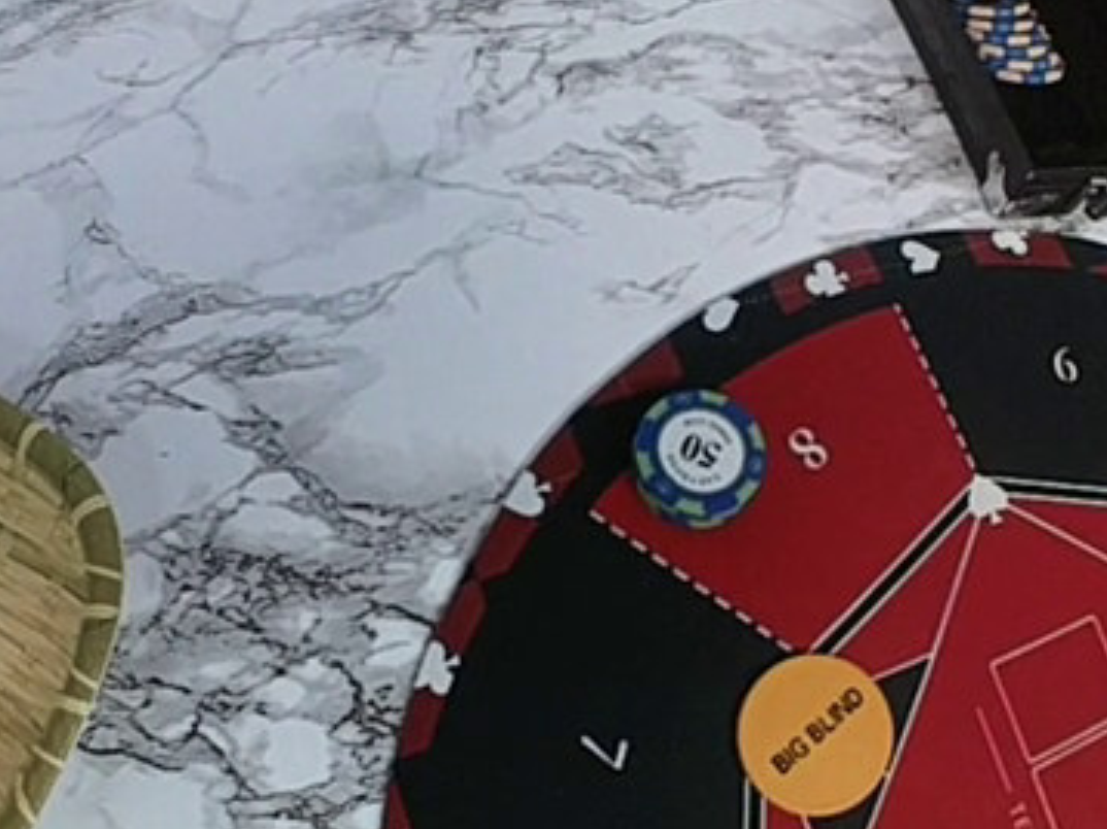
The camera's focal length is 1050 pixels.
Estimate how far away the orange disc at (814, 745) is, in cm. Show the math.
True size ~ 4.8 cm
Edges: (814, 657), (814, 815)
Apparent size = 815 - 657 = 158 px
Depth = focal length * true size / apparent size = 1050 * 4.8 / 158 = 31.9 cm
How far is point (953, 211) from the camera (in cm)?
38.2
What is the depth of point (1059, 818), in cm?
30.1
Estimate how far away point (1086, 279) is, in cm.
37.7
